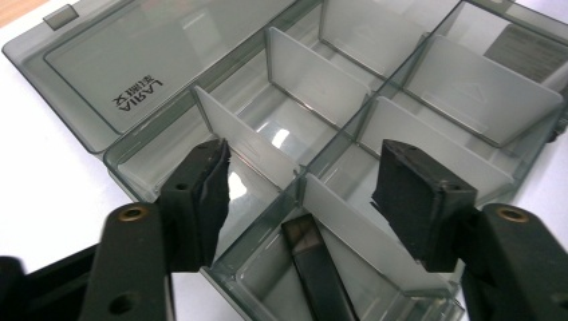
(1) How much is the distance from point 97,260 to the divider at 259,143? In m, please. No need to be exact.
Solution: 0.08 m
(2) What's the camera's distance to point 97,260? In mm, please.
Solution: 53 mm
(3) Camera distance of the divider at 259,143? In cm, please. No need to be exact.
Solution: 12 cm
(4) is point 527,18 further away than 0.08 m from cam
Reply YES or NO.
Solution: YES
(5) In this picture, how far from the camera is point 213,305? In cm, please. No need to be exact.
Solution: 13 cm
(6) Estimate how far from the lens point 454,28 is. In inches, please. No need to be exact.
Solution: 8 in
